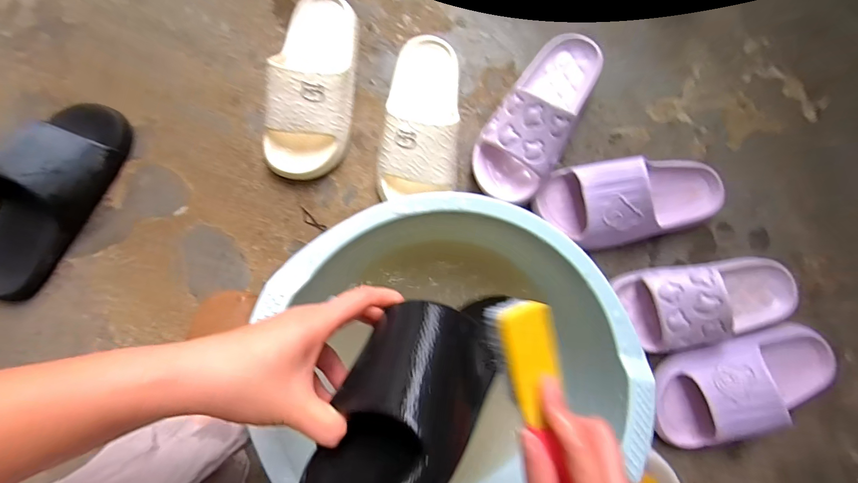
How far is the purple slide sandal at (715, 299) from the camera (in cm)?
48.5
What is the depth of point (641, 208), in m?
0.470
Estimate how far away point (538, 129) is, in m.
0.457
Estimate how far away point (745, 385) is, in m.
0.447
